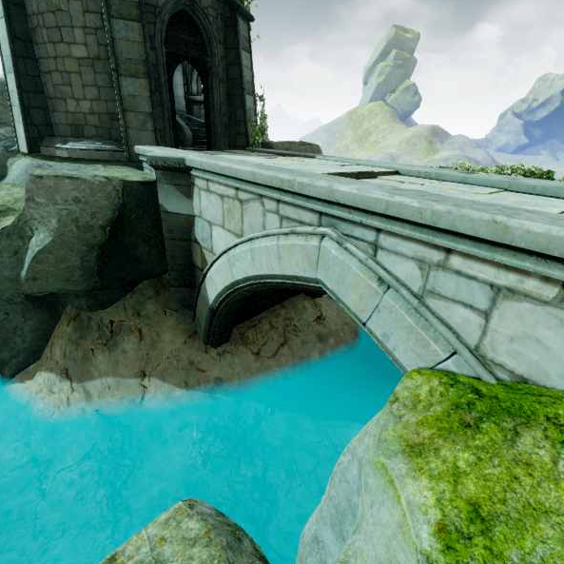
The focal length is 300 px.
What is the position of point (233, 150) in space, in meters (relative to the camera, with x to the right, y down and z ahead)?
(-1.59, -4.35, 10.05)

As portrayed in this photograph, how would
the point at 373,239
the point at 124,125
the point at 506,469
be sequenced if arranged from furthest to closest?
the point at 124,125, the point at 373,239, the point at 506,469

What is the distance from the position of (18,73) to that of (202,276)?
7.70 metres

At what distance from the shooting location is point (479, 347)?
2619 millimetres

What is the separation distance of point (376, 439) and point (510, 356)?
131 centimetres

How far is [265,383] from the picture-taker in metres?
7.71

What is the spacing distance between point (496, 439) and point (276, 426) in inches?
228

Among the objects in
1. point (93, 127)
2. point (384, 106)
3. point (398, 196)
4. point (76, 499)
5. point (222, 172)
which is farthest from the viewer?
point (384, 106)

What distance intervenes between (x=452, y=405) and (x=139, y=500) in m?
6.15

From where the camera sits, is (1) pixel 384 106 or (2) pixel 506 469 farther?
(1) pixel 384 106

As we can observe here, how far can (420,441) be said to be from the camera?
2342 millimetres

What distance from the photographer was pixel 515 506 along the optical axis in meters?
1.85

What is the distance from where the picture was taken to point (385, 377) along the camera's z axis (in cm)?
855

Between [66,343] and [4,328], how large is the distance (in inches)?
59.7

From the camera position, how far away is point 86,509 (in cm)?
570

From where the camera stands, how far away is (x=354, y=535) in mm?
2498

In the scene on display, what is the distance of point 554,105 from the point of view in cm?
5615

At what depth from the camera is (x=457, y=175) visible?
17.8ft

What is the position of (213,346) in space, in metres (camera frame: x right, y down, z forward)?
(-1.74, 1.64, 7.86)

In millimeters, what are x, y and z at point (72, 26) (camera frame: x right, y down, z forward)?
(-5281, -6478, 7766)

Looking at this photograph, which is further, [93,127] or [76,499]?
[93,127]

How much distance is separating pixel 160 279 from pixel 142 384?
8.63ft
